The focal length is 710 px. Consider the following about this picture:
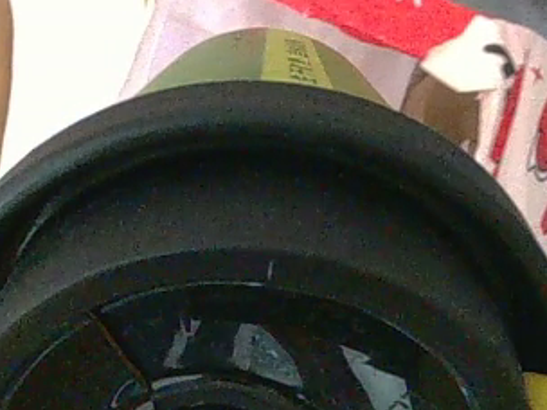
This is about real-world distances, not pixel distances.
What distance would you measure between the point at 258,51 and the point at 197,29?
13.5cm

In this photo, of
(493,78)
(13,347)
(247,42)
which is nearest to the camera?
(13,347)

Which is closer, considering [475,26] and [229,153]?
[229,153]

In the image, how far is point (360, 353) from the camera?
0.268 ft

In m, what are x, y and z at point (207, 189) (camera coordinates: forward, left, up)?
(0.077, 0.007, 0.002)

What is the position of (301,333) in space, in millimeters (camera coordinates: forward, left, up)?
(81, -3, -14)

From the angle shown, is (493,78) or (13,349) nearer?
(13,349)

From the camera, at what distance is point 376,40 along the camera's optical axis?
222 mm

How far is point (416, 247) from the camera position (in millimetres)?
78

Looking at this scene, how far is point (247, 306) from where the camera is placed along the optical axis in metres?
0.079

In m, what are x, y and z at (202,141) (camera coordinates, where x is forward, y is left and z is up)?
(0.079, 0.008, 0.007)

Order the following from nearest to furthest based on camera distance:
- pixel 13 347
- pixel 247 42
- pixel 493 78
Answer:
pixel 13 347, pixel 247 42, pixel 493 78

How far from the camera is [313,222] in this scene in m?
0.074

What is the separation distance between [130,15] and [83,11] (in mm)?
83

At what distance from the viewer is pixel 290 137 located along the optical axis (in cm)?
7.9

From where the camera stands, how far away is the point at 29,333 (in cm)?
7.3

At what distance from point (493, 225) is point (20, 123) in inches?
24.33

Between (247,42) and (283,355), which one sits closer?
(283,355)

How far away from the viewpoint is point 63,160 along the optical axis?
0.079 meters

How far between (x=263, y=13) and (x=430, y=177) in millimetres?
178

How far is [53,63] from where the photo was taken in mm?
614
